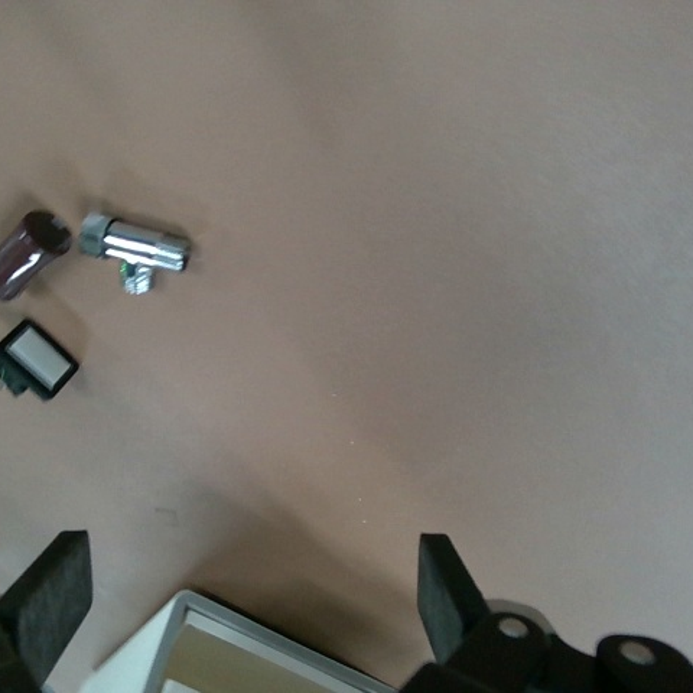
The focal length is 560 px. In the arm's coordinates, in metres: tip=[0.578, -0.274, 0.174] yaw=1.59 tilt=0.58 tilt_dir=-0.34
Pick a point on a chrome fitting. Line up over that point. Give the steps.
Chrome fitting: at (133, 250)
Spot straight below the gripper: (340, 276)
Error right in the image ≈ -0.111 m
Error up in the image ≈ 0.015 m
Image right, in the arm's axes = (cos(yaw), sin(yaw)) = (cos(1.59), sin(1.59)) = (-0.019, 1.000)
Image up, in the arm's axes = (-sin(yaw), cos(yaw)) = (-1.000, -0.019)
Move = error right * image right + error up * image up = -0.111 * (-0.019, 1.000) + 0.015 * (-1.000, -0.019) = (-0.013, -0.111) m
Target = tip + move = (0.578, -0.274) + (-0.013, -0.111) = (0.565, -0.385) m
Distance to move = sqrt((-0.013)^2 + (-0.111)^2) = 0.112 m
Lined up before moving (within 0.02 m)? 0.112 >= 0.02, so no
